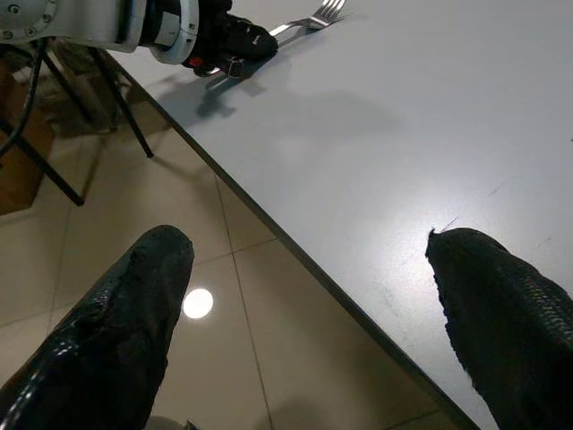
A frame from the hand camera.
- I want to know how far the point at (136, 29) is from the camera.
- Around 245 millimeters
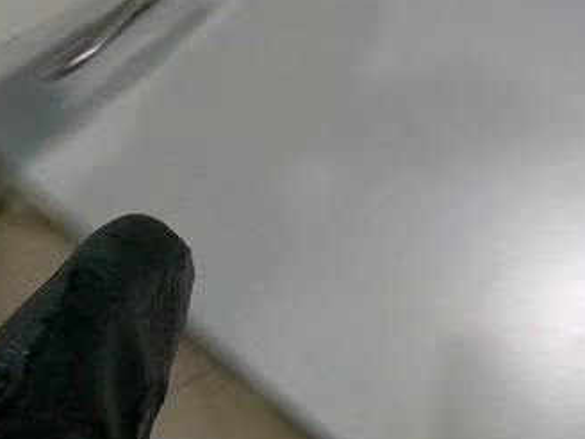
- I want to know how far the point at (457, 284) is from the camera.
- Around 203 millimeters
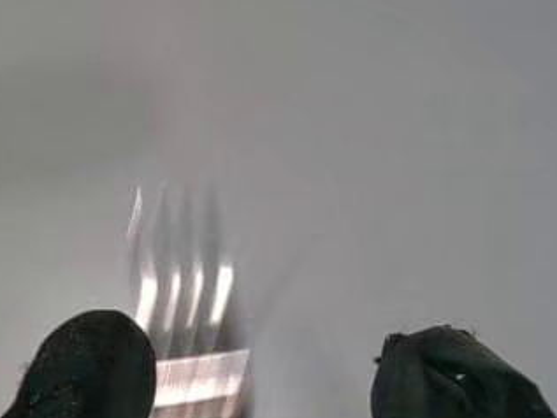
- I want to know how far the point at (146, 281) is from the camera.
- Around 172 millimeters
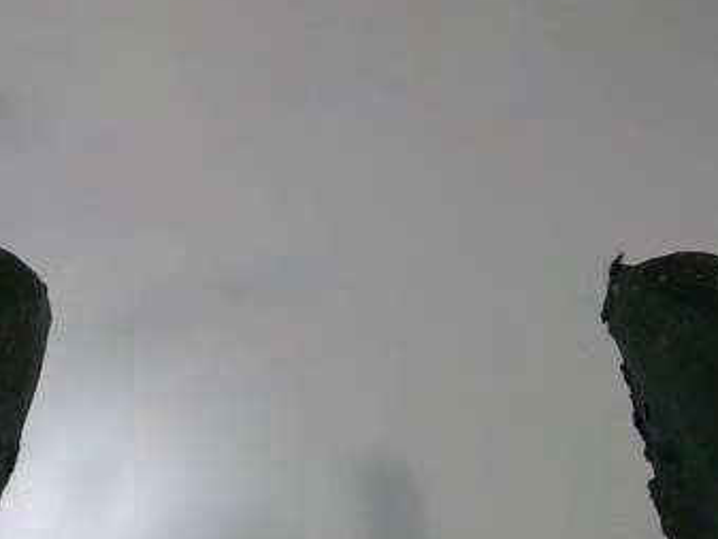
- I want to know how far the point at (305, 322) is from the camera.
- Around 300 millimeters
